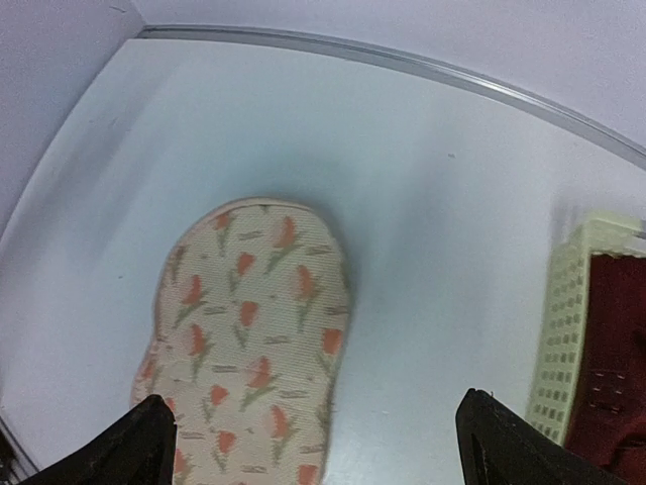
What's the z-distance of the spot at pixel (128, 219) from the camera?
39.0 cm

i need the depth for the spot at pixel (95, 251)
38.8 cm

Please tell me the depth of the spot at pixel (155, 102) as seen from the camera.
45.1 cm

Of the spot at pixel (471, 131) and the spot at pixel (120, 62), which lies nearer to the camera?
the spot at pixel (471, 131)

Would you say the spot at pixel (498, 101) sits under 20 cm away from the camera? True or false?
false

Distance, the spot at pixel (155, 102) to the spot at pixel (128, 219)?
19.0 cm

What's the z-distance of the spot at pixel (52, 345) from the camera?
35.9 cm

